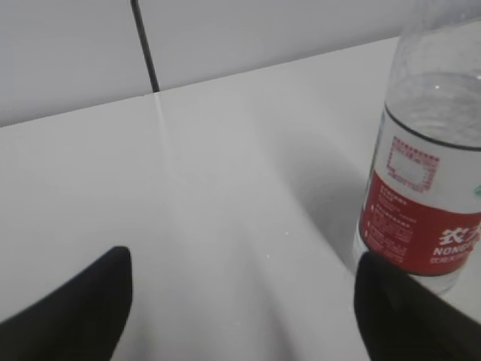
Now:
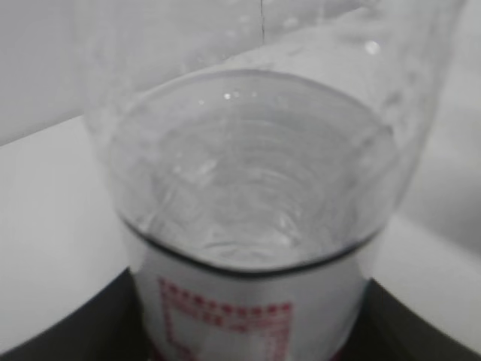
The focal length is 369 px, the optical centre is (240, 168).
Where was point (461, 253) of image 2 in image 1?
out of view
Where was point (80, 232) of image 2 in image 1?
[272, 143]
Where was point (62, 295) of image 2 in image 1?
[265, 173]
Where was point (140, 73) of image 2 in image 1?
[313, 42]
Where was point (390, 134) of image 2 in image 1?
out of view
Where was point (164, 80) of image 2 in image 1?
[329, 51]
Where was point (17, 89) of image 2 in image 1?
[232, 42]
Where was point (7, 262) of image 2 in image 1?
[230, 150]
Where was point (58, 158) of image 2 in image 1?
[253, 95]
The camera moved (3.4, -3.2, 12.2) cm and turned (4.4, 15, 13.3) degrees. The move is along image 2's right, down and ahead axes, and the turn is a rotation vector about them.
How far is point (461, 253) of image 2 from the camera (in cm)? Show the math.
In image 1: out of view, so can't triangulate
Depth ≈ 19.1 cm
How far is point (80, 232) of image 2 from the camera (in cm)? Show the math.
In image 1: (272, 143)
Lens distortion: small
Without the rotation = (272, 143) rotated by (-4.4, -15, -13.3) degrees = (172, 176)
Parallax in x = 172 - 80 = 92 px
Pixels from centre = 172 - 240 = -68 px
Depth = (focal length * move right - pixels from centre * move ahead) / parallax = (369 * 3.4 - (-68) * 12.2) / 92 = (1254.6 - (-829.6)) / 92 = 2084.2 / 92 = 22.7 cm
